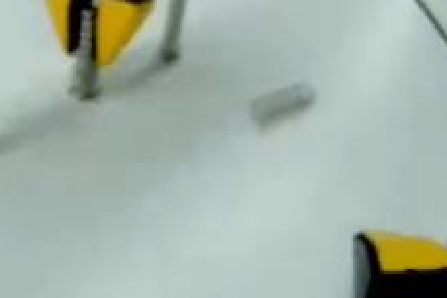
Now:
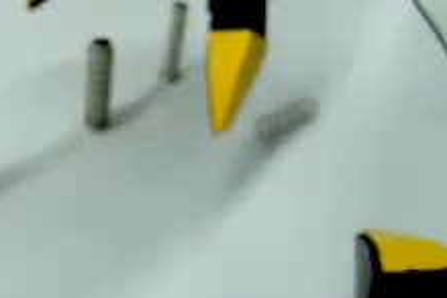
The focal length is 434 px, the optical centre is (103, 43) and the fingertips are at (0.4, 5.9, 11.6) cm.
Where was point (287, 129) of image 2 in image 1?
[283, 113]
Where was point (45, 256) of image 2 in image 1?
[31, 223]
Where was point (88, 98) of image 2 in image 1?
[79, 71]
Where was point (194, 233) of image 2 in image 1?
[183, 210]
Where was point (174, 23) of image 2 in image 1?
[174, 3]
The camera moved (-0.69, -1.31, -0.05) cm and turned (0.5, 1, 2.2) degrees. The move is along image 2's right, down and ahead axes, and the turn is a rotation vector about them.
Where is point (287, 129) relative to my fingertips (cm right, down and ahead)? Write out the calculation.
In image 1: (283, 113)
Lens distortion: too large to triangulate
Depth: about 26.2 cm
Right of the camera: about 12.0 cm
Down from the camera: about 5.7 cm
From the fingertips = (right, down, depth) - fingertips = (12.0, 5.7, 26.2) - (0.4, 5.9, 11.6) = (11.6, -0.2, 14.6) cm
Would closing now pinch that exact spot? no
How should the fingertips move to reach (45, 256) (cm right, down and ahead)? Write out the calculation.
In image 1: (31, 223)
Lens distortion: too large to triangulate
Depth: about 17.7 cm
Right of the camera: about -2.6 cm
Down from the camera: about 9.6 cm
From the fingertips = (right, down, depth) - fingertips = (-2.6, 9.6, 17.7) - (0.4, 5.9, 11.6) = (-3.0, 3.7, 6.1) cm
Would closing now pinch that exact spot? no
